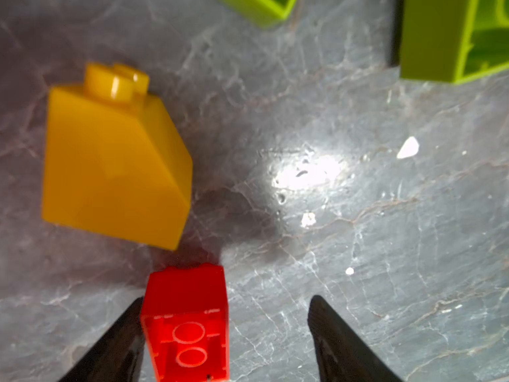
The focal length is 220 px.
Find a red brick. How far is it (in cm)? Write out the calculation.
Location: (186, 321)
Edges: (141, 323), (228, 322)
Apparent span = √((228 − 141)² + (323 − 322)²) = 87 px
Physical span ≈ 3.4 cm
Distance = focal length × physical span / apparent span = 220 × 3.4 / 87 = 8.6 cm
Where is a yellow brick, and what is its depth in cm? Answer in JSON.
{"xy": [116, 163], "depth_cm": 4.8}
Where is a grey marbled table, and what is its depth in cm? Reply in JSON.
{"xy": [377, 225], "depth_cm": 10.7}
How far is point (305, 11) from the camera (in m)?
0.07
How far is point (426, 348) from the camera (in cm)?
16.3
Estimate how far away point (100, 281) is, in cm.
10.1
